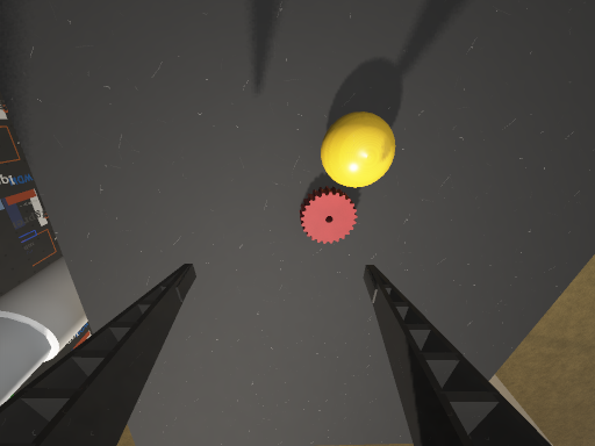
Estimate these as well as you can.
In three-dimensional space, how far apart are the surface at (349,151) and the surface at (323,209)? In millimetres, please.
67
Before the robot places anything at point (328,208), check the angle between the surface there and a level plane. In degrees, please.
0
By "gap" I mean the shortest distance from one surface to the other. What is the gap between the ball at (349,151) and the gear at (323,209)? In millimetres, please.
12
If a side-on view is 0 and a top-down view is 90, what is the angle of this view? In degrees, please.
64
